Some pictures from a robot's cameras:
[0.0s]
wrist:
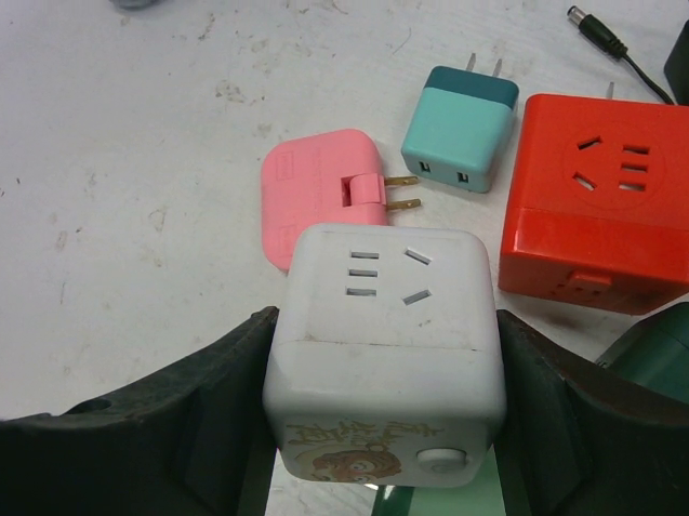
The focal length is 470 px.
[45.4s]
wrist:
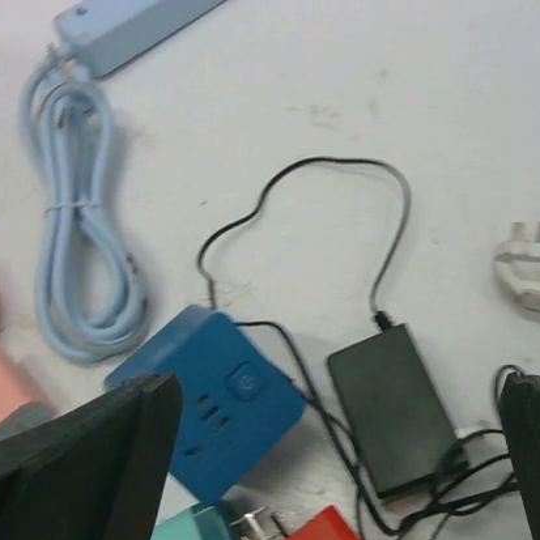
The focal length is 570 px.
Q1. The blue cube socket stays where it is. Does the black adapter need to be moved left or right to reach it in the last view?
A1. left

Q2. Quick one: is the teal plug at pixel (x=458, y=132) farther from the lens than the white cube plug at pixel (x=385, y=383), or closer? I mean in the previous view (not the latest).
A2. farther

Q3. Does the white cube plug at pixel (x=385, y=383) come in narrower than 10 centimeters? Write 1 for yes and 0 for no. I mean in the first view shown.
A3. 1

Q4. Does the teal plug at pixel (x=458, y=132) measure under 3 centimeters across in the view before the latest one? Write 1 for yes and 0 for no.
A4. 0

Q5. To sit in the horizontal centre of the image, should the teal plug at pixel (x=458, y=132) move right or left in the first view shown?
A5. left

